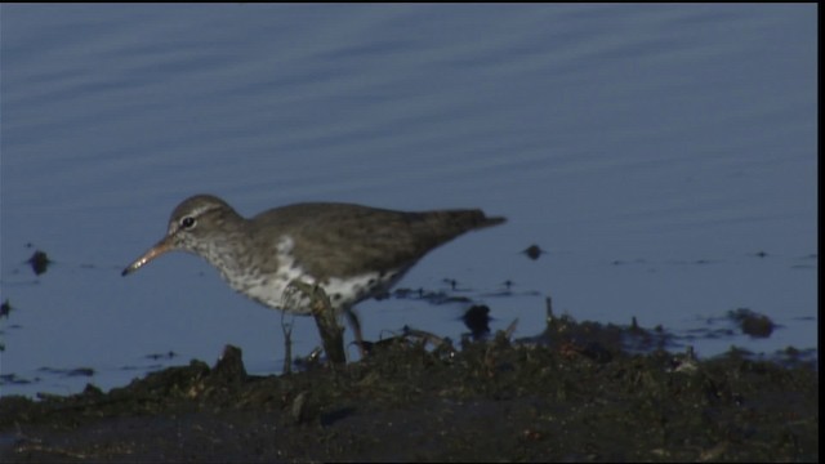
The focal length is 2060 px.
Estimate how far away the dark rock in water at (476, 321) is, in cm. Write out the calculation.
Opposite edges: (476, 304), (476, 338)
Real size ≈ 17.1 cm
Apparent size = 338 - 304 = 34 px
Distance = focal length * real size / apparent size = 2060 * 17.1 / 34 = 1036.1 cm
